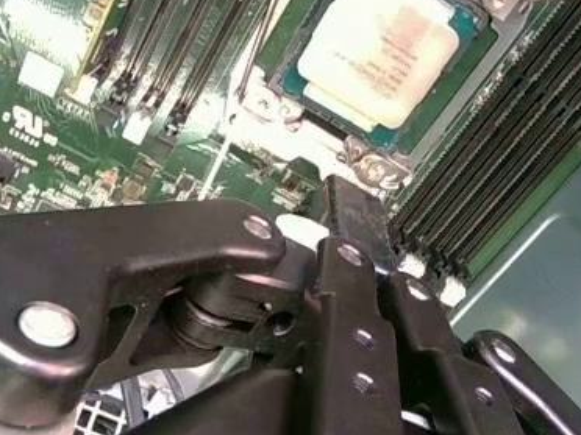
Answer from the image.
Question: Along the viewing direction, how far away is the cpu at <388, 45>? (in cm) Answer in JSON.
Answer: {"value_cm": 20.6}

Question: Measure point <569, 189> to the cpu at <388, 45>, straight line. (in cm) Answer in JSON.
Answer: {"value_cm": 9.1}

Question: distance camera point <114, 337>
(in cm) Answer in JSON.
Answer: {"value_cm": 9.5}

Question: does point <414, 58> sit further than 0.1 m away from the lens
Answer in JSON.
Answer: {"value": true}

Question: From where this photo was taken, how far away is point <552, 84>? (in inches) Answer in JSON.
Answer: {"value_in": 8.6}

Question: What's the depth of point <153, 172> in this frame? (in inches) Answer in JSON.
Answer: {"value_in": 9.3}

